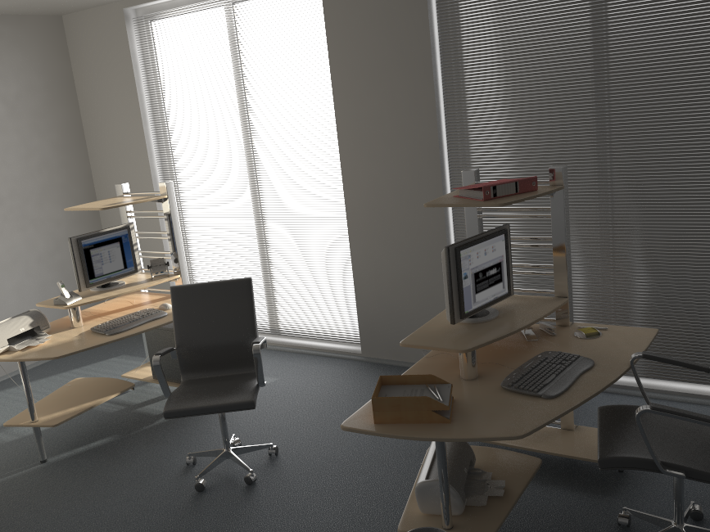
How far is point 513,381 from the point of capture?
314 centimetres

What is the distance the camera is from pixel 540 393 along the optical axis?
303 centimetres

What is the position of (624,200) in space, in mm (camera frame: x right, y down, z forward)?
(1619, -397, 4411)

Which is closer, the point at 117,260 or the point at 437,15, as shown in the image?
the point at 437,15

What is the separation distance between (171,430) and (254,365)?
37.0 inches

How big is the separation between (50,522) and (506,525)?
2373 millimetres

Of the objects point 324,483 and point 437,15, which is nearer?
point 324,483

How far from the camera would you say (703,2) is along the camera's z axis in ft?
12.9

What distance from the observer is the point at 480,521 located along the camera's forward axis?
3.00 metres

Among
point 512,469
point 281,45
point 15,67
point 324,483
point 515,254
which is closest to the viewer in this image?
point 512,469

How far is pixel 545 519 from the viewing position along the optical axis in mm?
3441

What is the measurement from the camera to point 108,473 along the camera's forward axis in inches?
169

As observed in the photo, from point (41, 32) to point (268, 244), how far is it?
2.75 m

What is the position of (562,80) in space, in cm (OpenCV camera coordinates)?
(125, -112, 441)

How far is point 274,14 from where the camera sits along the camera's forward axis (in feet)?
18.0

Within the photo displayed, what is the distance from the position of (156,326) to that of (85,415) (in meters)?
1.12

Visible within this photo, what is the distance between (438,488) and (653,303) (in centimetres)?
218

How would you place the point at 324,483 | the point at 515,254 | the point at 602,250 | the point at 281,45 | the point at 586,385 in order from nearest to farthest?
the point at 586,385 < the point at 324,483 < the point at 602,250 < the point at 515,254 < the point at 281,45

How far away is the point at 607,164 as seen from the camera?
4406 millimetres

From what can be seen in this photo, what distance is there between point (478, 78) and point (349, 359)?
92.6 inches

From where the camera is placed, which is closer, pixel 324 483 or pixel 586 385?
pixel 586 385

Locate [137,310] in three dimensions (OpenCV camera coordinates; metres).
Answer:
(-1.51, 0.31, 5.01)

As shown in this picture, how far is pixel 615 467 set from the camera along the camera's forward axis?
289 cm
